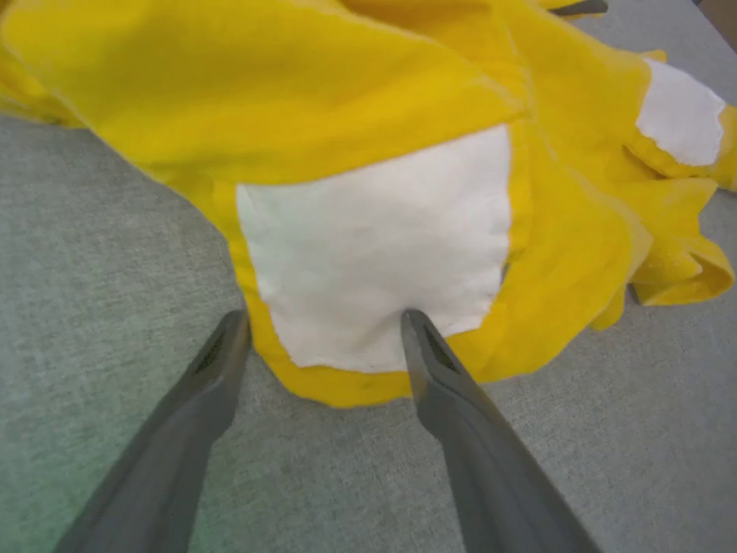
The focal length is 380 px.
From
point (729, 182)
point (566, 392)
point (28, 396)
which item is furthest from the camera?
point (729, 182)

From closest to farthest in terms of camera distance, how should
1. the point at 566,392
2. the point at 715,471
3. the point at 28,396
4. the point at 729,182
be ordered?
1. the point at 28,396
2. the point at 566,392
3. the point at 715,471
4. the point at 729,182

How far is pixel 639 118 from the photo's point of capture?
0.489 feet

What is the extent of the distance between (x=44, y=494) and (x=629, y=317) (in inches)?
7.45

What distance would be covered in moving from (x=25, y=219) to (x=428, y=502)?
13.0 centimetres

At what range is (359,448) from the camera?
0.10 m

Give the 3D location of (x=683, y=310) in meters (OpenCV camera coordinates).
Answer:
(0.131, 0.014, 0.164)

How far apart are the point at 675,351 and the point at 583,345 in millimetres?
48

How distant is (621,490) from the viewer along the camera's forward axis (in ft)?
0.44

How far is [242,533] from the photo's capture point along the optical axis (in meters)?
0.09

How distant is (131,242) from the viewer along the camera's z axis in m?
0.10

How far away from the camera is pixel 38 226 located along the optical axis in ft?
0.29

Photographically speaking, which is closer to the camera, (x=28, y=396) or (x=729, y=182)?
(x=28, y=396)

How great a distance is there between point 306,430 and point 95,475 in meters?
0.05

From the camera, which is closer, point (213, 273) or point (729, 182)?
point (213, 273)

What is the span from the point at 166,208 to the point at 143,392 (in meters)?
0.05

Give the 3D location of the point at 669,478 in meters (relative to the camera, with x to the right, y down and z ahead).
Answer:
(0.111, 0.075, 0.146)

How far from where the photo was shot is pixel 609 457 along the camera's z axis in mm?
134

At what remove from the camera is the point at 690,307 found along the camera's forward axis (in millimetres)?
167

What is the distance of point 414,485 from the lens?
0.346 feet

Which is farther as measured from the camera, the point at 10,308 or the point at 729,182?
the point at 729,182

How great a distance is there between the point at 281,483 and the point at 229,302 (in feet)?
0.15

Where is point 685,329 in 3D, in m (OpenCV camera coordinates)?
(0.130, 0.022, 0.163)
